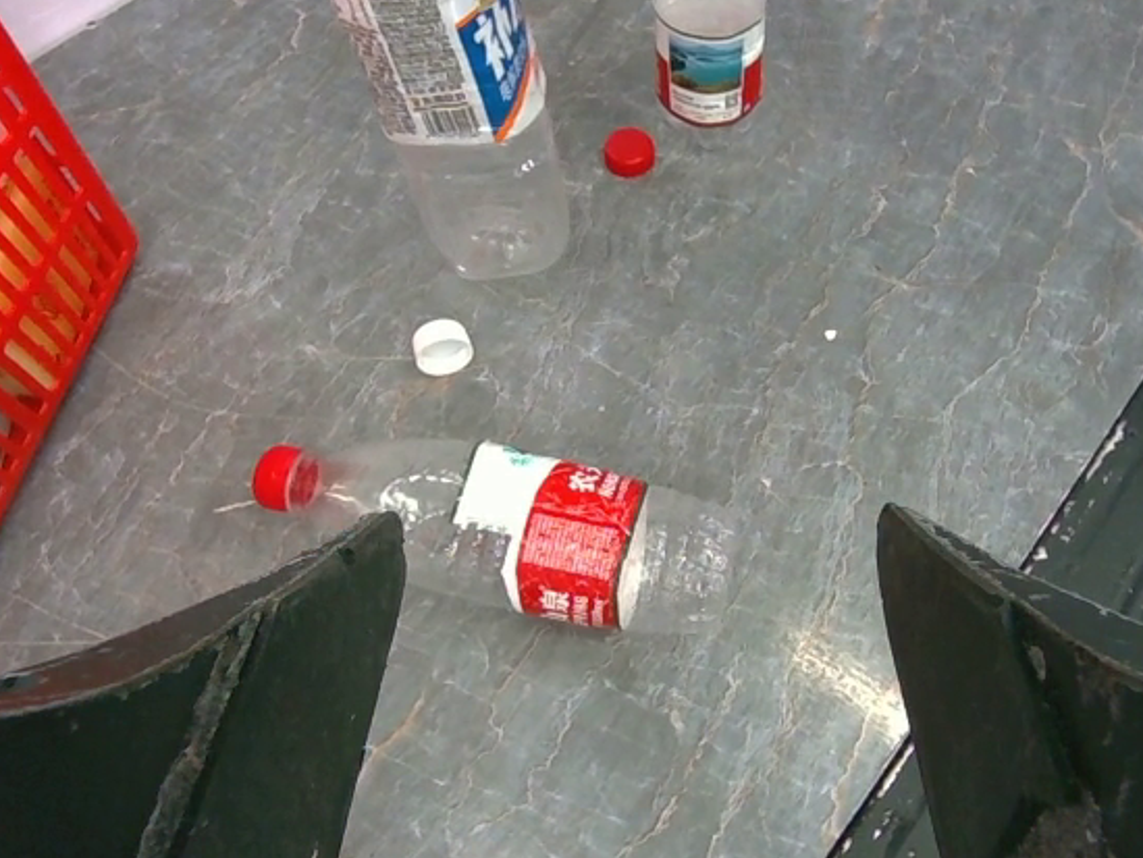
Give the depth of the red basket relative to the camera. (Unit: cm)
40.7 cm

To pick up the white cap located at (441, 347), how wide is it across in cm?
3.1 cm

How far back from the lens is the red cap located at (630, 150) in cm?
50.3 cm

Estimate the distance between the camera and the white cap located at (441, 347). (Unit: cm)
43.8 cm

